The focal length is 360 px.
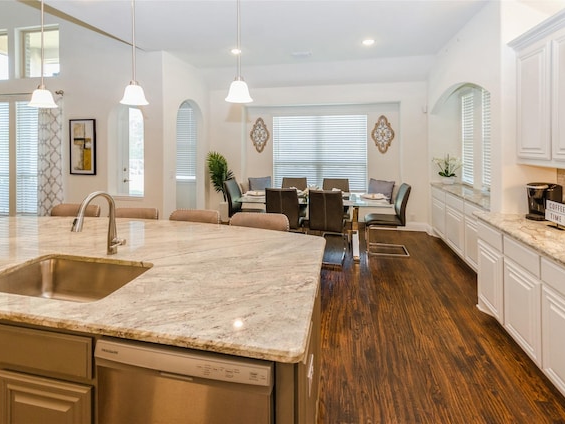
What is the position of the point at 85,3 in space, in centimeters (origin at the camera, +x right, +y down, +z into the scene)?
(-211, -223, 389)

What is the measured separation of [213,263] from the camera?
1775 millimetres

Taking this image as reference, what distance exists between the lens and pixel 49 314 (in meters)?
1.20

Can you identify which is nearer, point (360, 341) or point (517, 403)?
point (517, 403)

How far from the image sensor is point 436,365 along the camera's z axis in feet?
8.22

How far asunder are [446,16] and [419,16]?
323mm

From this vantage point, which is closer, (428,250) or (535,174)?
(535,174)

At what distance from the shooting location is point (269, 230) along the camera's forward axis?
2.62m

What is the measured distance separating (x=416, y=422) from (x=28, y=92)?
24.6 feet

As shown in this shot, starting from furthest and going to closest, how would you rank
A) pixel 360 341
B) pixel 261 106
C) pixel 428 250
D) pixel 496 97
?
1. pixel 261 106
2. pixel 428 250
3. pixel 496 97
4. pixel 360 341

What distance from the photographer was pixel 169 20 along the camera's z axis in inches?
172

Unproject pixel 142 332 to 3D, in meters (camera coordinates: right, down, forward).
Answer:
(-0.42, 0.36, 1.08)

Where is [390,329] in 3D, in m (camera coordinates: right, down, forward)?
(0.90, 0.98, 3.06)

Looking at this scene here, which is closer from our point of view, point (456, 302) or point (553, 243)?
point (553, 243)

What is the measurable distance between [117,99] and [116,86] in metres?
0.20

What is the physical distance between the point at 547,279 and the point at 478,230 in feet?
4.04

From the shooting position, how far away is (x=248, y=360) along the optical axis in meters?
1.01

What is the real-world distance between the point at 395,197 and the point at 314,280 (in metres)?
4.73

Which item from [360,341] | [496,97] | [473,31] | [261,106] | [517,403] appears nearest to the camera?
[517,403]

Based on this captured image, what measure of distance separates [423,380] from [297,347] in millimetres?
1753

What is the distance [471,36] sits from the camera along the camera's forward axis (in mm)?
4263

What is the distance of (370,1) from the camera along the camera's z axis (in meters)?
3.89

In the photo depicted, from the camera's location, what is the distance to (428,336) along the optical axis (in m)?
2.92
